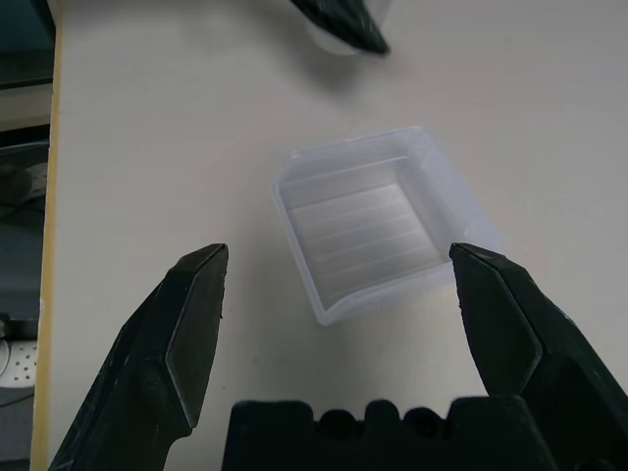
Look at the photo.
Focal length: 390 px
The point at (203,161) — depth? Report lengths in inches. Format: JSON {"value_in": 11.8}
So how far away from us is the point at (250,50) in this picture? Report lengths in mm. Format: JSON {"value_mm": 384}
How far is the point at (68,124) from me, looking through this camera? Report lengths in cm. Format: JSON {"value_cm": 31.1}
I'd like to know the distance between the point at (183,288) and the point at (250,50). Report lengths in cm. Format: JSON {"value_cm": 35.5}
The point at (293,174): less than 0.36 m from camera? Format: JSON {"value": true}
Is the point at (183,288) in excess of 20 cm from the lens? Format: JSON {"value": false}
